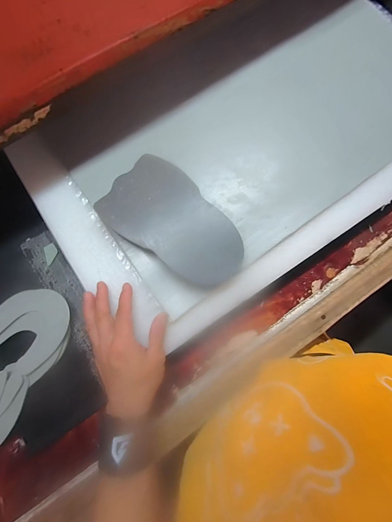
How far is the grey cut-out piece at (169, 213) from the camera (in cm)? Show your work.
Edges: (118, 176), (235, 275)
Real size ≈ 19.0 cm
Apparent size = sqrt((235 - 118)^2 + (275 - 176)^2) = 153 px
Focal length ≈ 250 px
Distance from the camera = focal length * real size / apparent size = 250 * 19.0 / 153 = 31.0 cm
